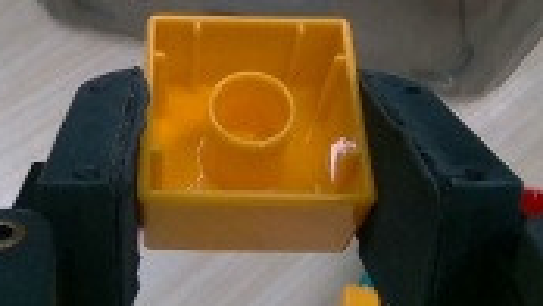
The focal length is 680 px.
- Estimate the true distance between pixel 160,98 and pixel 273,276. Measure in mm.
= 125
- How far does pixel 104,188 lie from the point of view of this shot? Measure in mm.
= 73
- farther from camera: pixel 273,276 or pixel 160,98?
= pixel 273,276
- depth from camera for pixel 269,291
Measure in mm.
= 222
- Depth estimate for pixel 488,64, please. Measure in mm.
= 256
